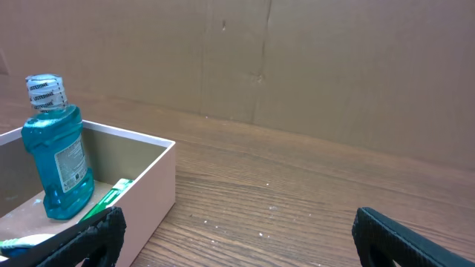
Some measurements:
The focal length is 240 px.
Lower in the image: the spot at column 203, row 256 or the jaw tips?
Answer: The spot at column 203, row 256.
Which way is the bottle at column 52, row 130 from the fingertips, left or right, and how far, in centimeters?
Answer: 19.6 centimeters left.
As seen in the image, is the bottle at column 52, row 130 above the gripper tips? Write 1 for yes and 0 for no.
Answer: 1.
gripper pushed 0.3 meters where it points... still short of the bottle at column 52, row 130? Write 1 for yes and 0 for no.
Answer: 0
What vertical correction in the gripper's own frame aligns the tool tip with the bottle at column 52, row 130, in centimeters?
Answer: 3.2 centimeters down.
